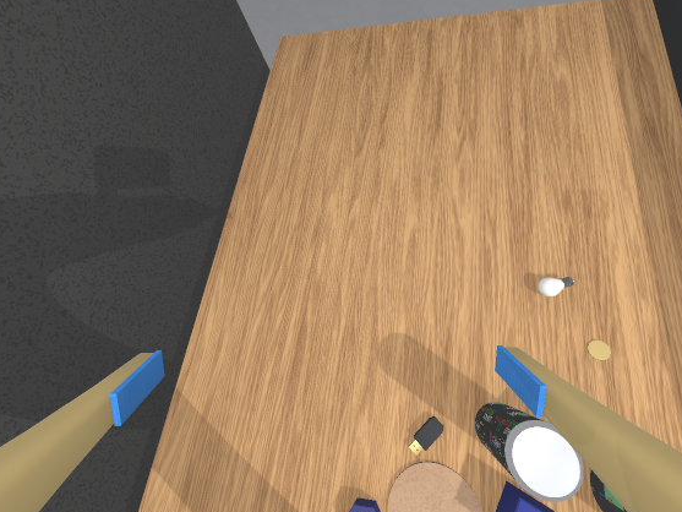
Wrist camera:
Looking through the camera, the coaster at (434, 505) is about 34.8 cm away.
Between the can at (530, 451) and the coin at (599, 350), the one that comes first in depth is the can.
The distance between the lens and the plug at (426, 435) is 36.5 cm.
Between the bulb at (554, 286) and the point at (389, 234), the more distant from the lens is the point at (389, 234).
Measured from the camera, the point at (435, 352) is 40.1 cm away.
From where the picture was taken, the point at (147, 148) is about 45.4 cm away.
The point at (645, 323) lies at roughly 36.4 cm from the camera.
